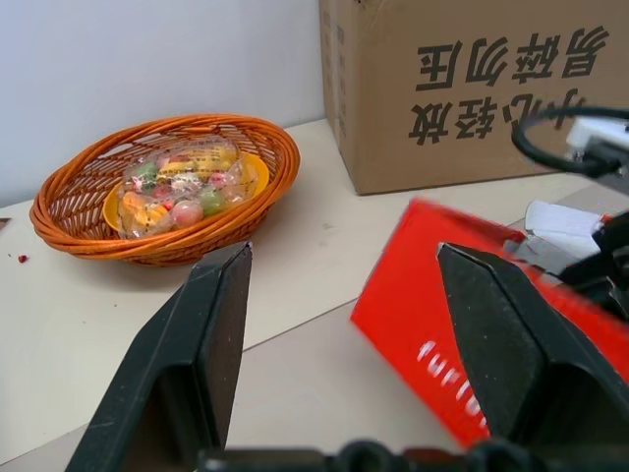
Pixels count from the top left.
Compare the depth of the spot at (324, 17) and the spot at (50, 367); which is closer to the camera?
spot at (50, 367)
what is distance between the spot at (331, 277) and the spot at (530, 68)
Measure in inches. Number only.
12.2
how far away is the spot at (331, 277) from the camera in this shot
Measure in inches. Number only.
14.7
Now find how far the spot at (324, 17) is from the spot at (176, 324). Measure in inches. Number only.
21.2
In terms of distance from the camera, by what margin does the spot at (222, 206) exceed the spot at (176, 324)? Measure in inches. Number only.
13.5
